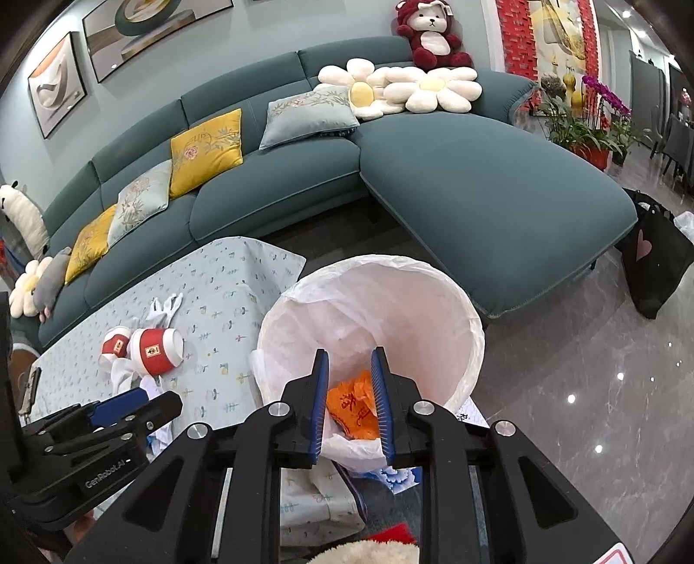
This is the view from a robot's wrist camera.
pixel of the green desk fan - Green desk fan not found.
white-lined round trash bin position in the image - [471, 330]
